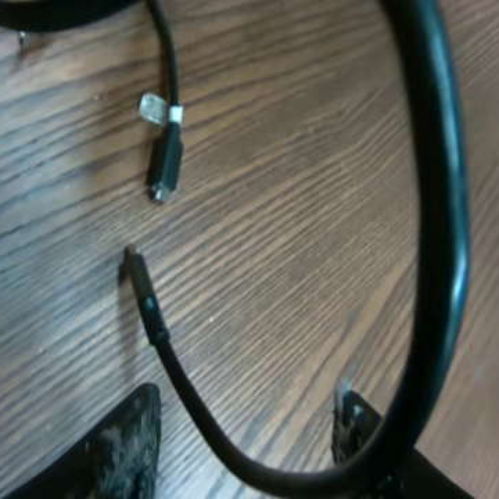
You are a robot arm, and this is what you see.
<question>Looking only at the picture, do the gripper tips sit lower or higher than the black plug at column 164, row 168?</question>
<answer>The gripper tips are lower in the picture.</answer>
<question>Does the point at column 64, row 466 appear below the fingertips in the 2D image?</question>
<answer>Yes.</answer>
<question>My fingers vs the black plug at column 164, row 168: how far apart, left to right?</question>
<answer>Estimate: 3.5 cm to the left.</answer>
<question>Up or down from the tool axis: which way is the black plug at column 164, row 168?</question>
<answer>Shift up.</answer>
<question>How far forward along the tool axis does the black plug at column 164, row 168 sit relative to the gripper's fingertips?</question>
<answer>Around 10.6 cm to go.</answer>
